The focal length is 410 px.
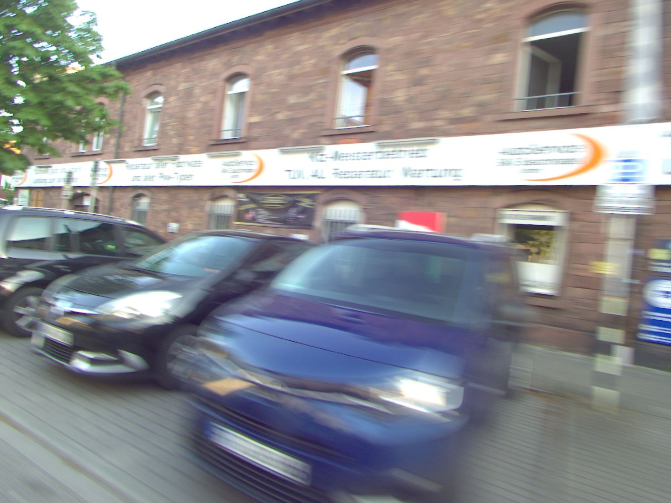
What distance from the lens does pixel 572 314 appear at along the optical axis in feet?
25.5

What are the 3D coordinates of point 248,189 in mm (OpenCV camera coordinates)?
(-2613, -1775, 12318)

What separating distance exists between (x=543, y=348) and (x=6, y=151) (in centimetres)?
1201

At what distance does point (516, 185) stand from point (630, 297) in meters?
2.71

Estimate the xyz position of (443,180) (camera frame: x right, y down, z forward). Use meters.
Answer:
(2.31, -1.46, 9.01)

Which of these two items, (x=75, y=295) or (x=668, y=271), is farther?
(x=668, y=271)

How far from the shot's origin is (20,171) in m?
9.43

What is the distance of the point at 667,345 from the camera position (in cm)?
701

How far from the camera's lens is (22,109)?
836 centimetres

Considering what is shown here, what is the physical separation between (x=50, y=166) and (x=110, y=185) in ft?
17.9

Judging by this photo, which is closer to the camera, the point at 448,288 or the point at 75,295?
the point at 75,295

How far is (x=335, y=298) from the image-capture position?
2.91 metres

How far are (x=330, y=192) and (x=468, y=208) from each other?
3.55 meters

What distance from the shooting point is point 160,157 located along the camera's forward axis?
1441 cm

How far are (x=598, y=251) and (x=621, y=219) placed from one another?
3002 millimetres

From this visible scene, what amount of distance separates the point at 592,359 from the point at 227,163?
10426 millimetres

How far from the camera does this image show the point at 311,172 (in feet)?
35.8

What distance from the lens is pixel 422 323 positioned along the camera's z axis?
2.46 meters

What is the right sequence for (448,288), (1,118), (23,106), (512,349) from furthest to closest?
(23,106) > (1,118) > (448,288) > (512,349)

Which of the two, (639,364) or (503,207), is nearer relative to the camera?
(639,364)

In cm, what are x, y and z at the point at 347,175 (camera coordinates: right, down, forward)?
(29, -182, 1034)

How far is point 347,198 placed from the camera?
34.4ft

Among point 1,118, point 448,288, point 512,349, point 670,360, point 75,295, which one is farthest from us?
point 1,118
